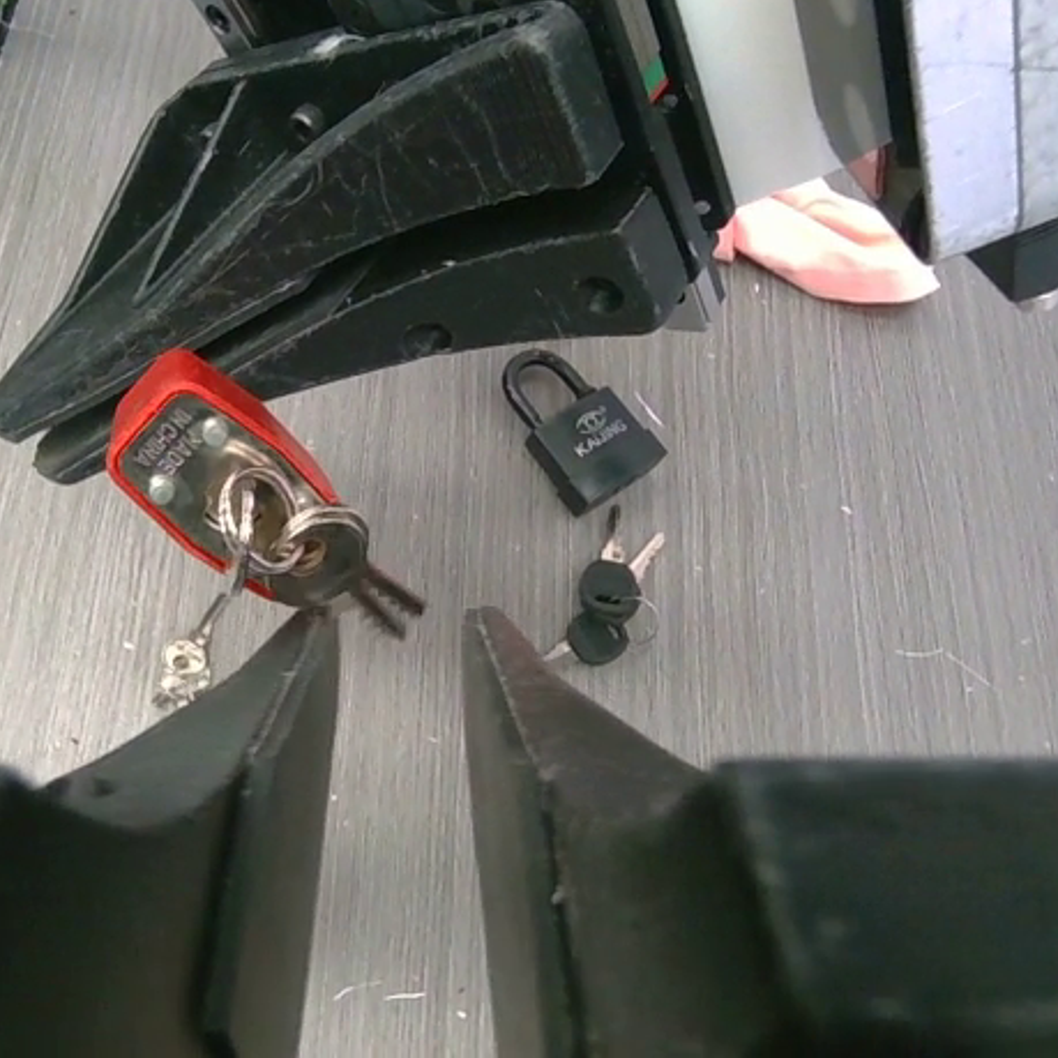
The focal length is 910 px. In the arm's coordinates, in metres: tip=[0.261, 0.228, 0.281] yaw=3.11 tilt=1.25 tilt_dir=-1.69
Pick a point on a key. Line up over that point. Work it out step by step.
Key: pixel (335, 568)
Spot straight below the gripper: (258, 769)
Offset right in the image ≈ -0.014 m, after correcting for the viewing angle (in raw pixels, the point is right of the landing spot)
Offset up in the image ≈ 0.002 m
Image right, in the arm's axes = (cos(yaw), sin(yaw)) = (cos(3.11), sin(3.11)) = (-1.000, 0.032)
Image up, in the arm's axes = (-sin(yaw), cos(yaw)) = (-0.032, -1.000)
Move = offset right × image right + offset up × image up = -0.014 × (-1.000, 0.032) + 0.002 × (-0.032, -1.000) = (0.014, -0.002) m
Goal = tip + move = (0.261, 0.228) + (0.014, -0.002) = (0.275, 0.226) m
Distance to move = √(0.014² + (-0.002)²) = 0.014 m
Lined up before the move (within 0.02 m)? 0.014 < 0.02, so yes
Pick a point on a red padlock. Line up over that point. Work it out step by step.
Red padlock: pixel (190, 425)
Spot straight below the gripper: (258, 769)
Offset right in the image ≈ -0.035 m
Offset up in the image ≈ 0.017 m
Image right, in the arm's axes = (cos(yaw), sin(yaw)) = (cos(3.11), sin(3.11)) = (-1.000, 0.032)
Image up, in the arm's axes = (-sin(yaw), cos(yaw)) = (-0.032, -1.000)
Move = offset right × image right + offset up × image up = -0.035 × (-1.000, 0.032) + 0.017 × (-0.032, -1.000) = (0.034, -0.018) m
Goal = tip + move = (0.261, 0.228) + (0.034, -0.018) = (0.295, 0.210) m
Distance to move = √(0.034² + (-0.018)²) = 0.038 m
Lined up before the move (within 0.02 m)? 0.038 ≥ 0.02, so no
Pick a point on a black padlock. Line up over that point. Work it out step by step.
Black padlock: pixel (591, 448)
Spot straight below the gripper: (258, 769)
Offset right in the image ≈ 0.152 m
Offset up in the image ≈ 0.154 m
Image right, in the arm's axes = (cos(yaw), sin(yaw)) = (cos(3.11), sin(3.11)) = (-1.000, 0.032)
Image up, in the arm's axes = (-sin(yaw), cos(yaw)) = (-0.032, -1.000)
Move = offset right × image right + offset up × image up = 0.152 × (-1.000, 0.032) + 0.154 × (-0.032, -1.000) = (-0.157, -0.149) m
Goal = tip + move = (0.261, 0.228) + (-0.157, -0.149) = (0.104, 0.079) m
Distance to move = √((-0.157)² + (-0.149)²) = 0.216 m
Lined up before the move (within 0.02 m)? 0.216 ≥ 0.02, so no
